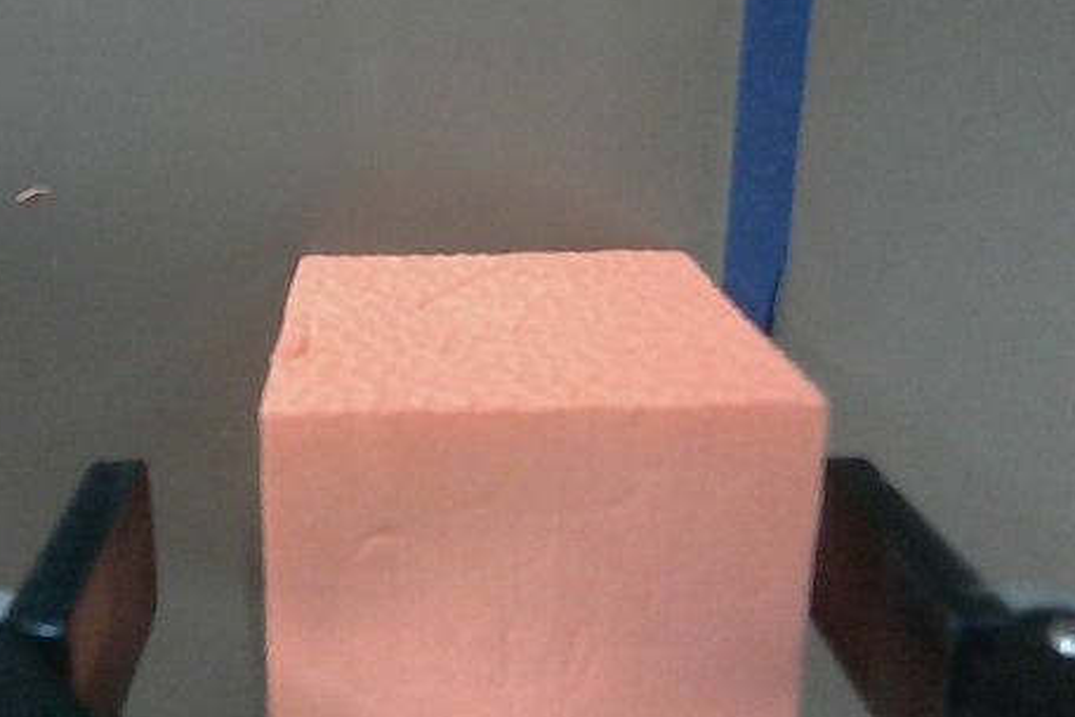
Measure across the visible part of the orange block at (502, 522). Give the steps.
Real size ≈ 5.8 cm
Opposite edges: (265, 522), (814, 522)
Apparent size = 814 - 265 = 549 px
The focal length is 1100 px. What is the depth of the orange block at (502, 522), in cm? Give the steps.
Depth = focal length · real size / apparent size = 1100 · 5.8 / 549 = 11.6 cm
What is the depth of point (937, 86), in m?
0.17
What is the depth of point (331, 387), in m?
0.12
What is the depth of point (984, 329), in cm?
17.5
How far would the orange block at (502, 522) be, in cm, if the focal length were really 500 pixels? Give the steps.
Depth = focal length · real size / apparent size = 500 · 5.8 / 549 = 5.3 cm
